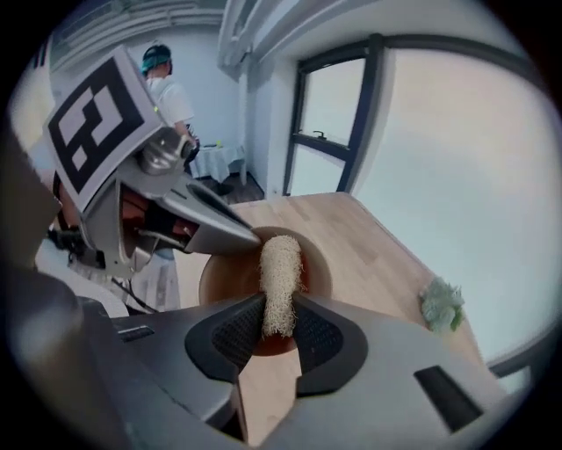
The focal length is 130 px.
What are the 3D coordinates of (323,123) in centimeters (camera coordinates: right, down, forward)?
(38.5, -91.2, 100.6)

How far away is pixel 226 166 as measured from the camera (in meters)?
1.449

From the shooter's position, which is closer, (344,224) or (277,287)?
(277,287)

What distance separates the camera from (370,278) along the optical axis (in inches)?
11.15

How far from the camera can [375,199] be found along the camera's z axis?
2.590 feet

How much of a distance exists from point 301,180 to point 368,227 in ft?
3.926

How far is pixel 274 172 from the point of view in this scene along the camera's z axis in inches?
63.03

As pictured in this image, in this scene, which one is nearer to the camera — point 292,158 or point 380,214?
point 380,214

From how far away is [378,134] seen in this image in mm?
637

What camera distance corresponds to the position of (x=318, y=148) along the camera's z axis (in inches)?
43.33

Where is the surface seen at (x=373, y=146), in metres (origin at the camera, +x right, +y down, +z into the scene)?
(0.613, -0.513, 0.699)

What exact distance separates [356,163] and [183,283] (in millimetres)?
1054

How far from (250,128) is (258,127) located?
0.273 m

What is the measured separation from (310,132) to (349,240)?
1295mm

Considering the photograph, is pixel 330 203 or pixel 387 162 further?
pixel 387 162

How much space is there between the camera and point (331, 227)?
41.8 cm

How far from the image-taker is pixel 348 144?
30.63 inches
